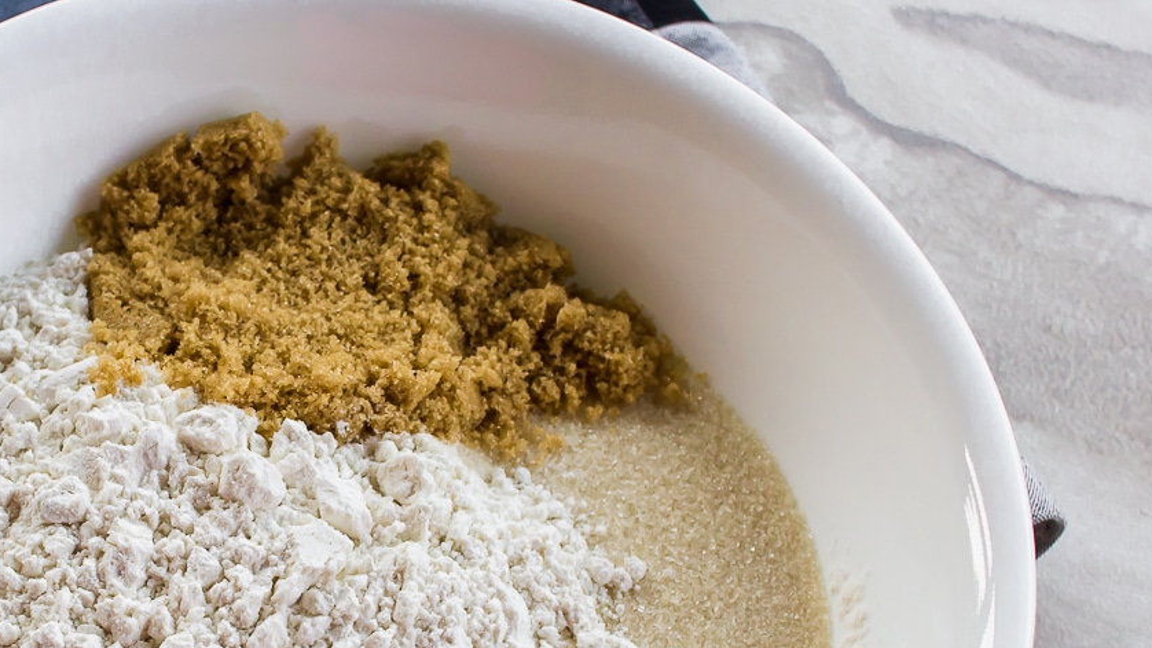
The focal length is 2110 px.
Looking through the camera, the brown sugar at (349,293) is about 41.5 centimetres away.
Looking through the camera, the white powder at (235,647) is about 36.9 centimetres away.
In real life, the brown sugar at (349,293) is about 12.2 centimetres long.
